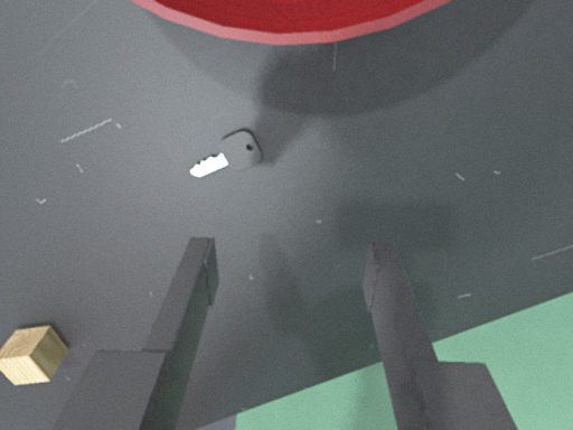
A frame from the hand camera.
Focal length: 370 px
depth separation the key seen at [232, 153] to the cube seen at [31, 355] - 5.9 centimeters
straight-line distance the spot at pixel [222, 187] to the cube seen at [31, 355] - 19.0 centimeters
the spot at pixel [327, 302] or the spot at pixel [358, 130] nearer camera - the spot at pixel [358, 130]
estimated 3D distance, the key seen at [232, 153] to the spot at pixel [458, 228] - 14.8 centimeters
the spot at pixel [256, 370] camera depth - 30.9 centimeters
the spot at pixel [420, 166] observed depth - 20.9 centimeters
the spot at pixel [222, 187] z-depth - 21.8 centimeters
